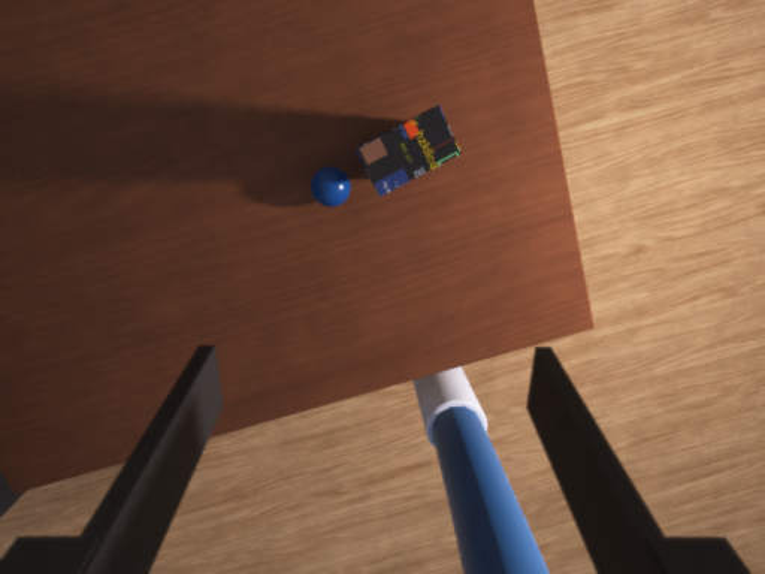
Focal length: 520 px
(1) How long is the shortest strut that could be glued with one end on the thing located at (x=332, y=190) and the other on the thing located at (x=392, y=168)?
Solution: 2 centimeters
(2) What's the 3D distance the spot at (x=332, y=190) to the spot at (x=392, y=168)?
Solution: 22 centimeters
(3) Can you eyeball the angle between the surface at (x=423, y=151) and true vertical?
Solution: 90°
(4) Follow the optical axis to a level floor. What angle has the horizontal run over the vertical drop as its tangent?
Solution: 15°
